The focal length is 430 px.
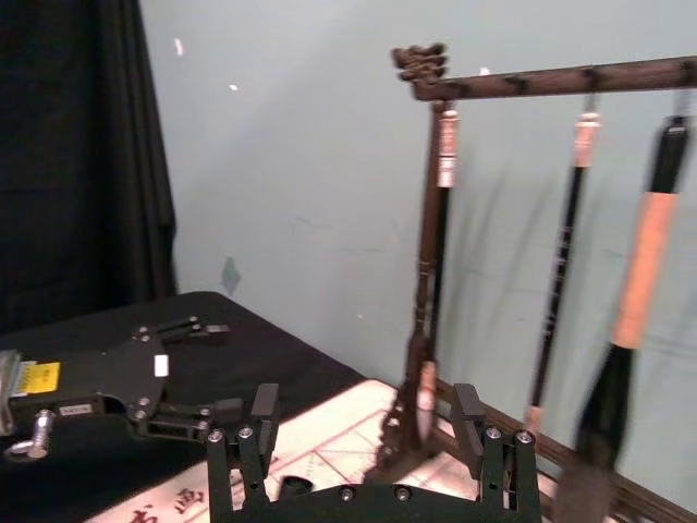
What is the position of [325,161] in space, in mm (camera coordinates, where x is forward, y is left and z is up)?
(551, 27, 128)

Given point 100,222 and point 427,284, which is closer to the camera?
point 427,284

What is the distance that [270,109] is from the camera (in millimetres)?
604

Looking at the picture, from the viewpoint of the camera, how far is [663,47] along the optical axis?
290mm

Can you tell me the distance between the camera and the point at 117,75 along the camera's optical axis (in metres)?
0.794

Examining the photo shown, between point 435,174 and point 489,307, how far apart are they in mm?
175

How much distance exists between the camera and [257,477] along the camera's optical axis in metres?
0.123

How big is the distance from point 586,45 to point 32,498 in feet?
1.902

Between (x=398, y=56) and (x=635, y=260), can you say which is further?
(x=398, y=56)

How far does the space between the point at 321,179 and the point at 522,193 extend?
10.53 inches

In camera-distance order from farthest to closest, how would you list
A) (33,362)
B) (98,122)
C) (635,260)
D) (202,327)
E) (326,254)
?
(98,122) → (326,254) → (202,327) → (33,362) → (635,260)

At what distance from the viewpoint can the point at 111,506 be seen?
1.169 ft

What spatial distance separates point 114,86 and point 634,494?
0.941 meters

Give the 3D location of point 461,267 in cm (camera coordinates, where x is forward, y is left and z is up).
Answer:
(43.7, -11.7, -0.6)

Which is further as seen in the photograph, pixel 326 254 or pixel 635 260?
pixel 326 254

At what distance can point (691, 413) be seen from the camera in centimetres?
31.6

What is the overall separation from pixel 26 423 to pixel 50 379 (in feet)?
0.101

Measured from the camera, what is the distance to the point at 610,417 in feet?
0.766

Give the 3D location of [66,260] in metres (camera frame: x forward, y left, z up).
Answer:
(0.859, 0.563, 0.001)

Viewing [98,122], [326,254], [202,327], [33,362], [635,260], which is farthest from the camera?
[98,122]

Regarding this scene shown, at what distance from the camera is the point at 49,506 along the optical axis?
13.98 inches

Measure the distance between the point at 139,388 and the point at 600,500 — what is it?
30.2 centimetres

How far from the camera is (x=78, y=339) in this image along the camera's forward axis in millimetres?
633
